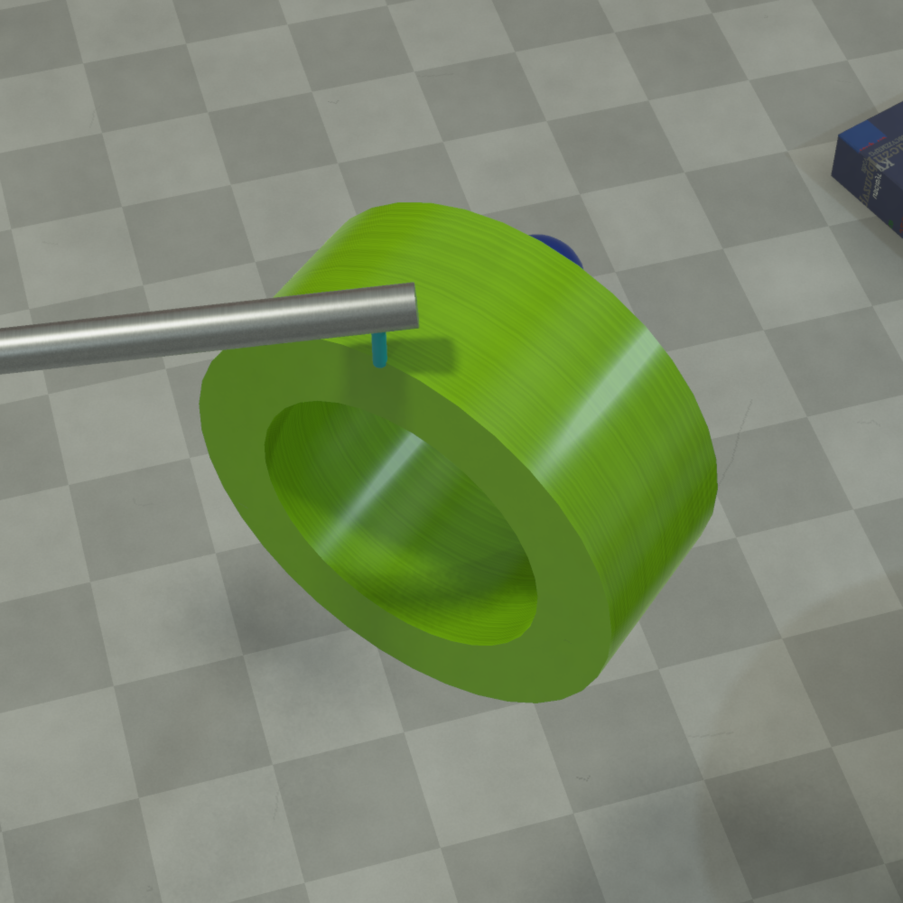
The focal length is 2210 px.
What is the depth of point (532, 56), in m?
1.077
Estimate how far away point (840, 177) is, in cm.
101.8
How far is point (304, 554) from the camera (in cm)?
54.3
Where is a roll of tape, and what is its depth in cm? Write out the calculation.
Location: (501, 412)
Edge pixels: (289, 279), (640, 616)
Size in the image = √((640 − 289)² + (616 − 279)²) = 487 px
True size ≈ 11.0 cm
Depth = focal length × true size ÷ size in the image = 2210 × 11.0 ÷ 487 = 49.9 cm
